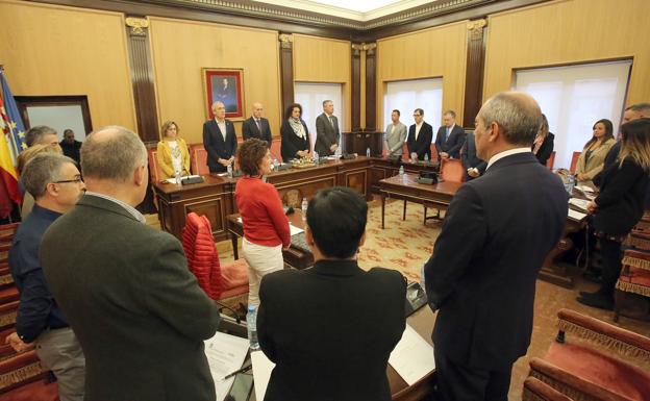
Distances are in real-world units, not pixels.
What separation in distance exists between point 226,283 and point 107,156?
1.86m

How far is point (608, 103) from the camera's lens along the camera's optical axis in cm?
533

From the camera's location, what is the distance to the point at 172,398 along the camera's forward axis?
1.08 metres

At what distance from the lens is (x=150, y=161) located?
5812mm

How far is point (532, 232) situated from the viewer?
4.09 feet

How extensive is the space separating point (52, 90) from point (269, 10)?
12.4 ft

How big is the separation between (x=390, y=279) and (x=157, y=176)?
5.46 m

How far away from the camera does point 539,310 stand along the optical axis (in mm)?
3250

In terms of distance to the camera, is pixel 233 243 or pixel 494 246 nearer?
pixel 494 246

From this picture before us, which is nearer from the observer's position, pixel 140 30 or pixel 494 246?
pixel 494 246

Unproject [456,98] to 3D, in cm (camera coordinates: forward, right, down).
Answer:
(693, 255, -197)

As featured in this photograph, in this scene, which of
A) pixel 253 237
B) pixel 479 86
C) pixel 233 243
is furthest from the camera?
pixel 479 86

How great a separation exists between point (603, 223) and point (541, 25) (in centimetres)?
417

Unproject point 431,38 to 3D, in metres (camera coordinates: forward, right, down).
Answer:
(7.09, 2.11, -3.21)

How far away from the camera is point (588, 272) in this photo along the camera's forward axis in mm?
3863

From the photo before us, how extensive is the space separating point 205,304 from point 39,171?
111 centimetres

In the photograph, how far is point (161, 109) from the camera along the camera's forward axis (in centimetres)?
600

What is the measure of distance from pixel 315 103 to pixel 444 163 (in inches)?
148

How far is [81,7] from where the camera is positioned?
5074mm

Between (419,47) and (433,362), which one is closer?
(433,362)

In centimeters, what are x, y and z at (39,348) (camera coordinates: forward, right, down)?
(155, -124, 64)

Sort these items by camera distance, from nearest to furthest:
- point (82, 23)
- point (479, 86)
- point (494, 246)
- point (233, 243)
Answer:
point (494, 246)
point (233, 243)
point (82, 23)
point (479, 86)

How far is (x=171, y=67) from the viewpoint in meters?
5.98
